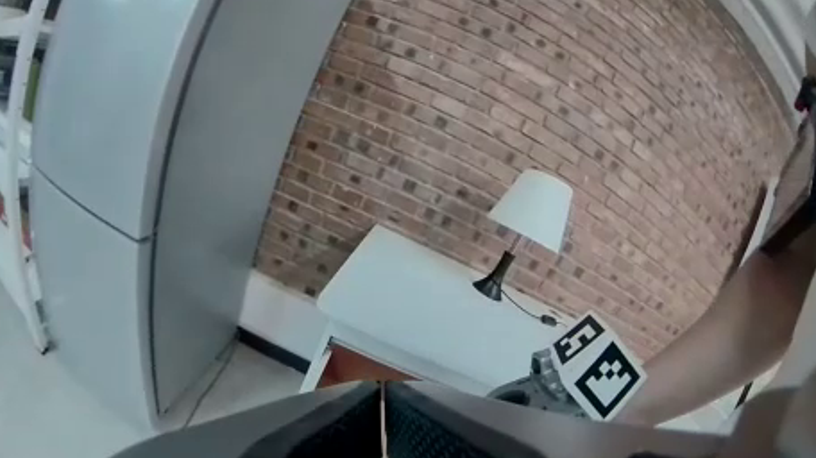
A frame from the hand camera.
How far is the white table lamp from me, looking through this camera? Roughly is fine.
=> 621 mm.
